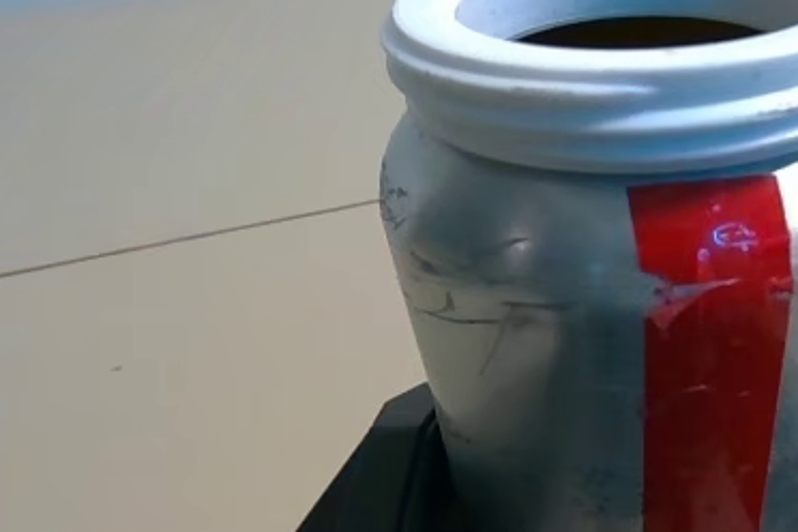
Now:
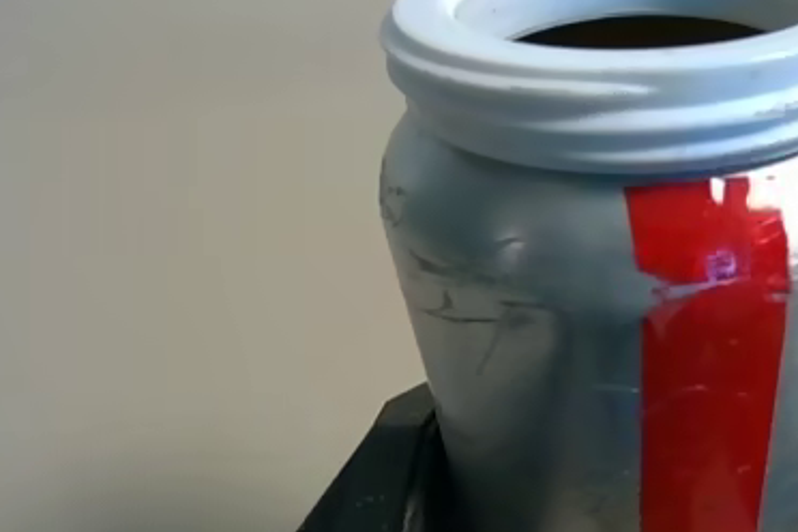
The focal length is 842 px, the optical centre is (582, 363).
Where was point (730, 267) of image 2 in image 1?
moved
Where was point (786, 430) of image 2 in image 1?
on the gripper
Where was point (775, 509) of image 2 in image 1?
on the gripper
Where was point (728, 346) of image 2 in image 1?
on the gripper
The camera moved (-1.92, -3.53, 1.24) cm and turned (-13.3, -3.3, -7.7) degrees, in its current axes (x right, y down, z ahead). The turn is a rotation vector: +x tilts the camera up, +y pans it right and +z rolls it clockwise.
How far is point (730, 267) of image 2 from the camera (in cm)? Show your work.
In image 1: it moved, so can't triangulate
Depth by eye ≈ 6.7 cm
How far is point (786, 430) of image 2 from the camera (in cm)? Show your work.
In image 1: it moves with the camera, so can't triangulate
Depth by eye ≈ 7.9 cm
